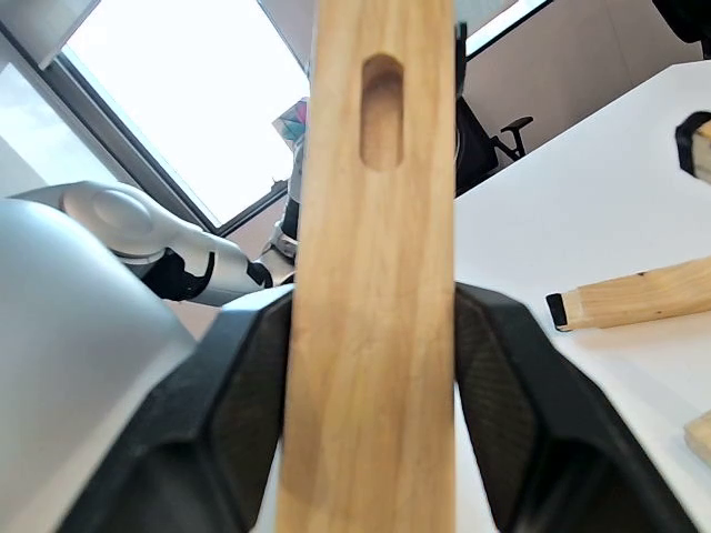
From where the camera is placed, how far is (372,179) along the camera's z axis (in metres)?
0.09

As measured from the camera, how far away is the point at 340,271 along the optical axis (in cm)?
8.3

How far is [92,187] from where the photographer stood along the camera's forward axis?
285mm

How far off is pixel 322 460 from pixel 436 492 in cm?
2.7

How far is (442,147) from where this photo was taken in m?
0.09

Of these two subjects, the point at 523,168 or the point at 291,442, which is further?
the point at 523,168

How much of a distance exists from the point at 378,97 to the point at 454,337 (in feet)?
0.22

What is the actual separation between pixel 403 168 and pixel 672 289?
284 millimetres

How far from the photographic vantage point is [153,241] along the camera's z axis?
12.15 inches

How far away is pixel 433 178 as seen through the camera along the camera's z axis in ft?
0.28

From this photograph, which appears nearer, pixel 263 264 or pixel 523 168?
pixel 263 264

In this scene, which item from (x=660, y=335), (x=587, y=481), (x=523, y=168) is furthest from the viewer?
(x=523, y=168)

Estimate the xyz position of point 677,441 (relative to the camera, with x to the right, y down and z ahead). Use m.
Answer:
(0.188, 0.094, 0.197)

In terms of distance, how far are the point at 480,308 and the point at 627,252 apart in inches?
14.27

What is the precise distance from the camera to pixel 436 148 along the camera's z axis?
0.09 meters

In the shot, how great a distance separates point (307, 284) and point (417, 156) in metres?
0.04

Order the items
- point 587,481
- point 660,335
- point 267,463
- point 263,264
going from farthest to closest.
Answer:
point 263,264 > point 660,335 > point 267,463 > point 587,481

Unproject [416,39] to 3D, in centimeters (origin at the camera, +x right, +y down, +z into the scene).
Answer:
(1.5, -6.5, 9.0)

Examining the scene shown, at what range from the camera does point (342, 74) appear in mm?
88

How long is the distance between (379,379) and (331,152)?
0.06m

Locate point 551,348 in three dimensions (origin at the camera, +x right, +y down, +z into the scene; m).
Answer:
(0.035, 0.012, 0.062)

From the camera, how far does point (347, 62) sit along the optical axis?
0.289 ft

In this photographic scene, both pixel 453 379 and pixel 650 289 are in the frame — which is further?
pixel 650 289
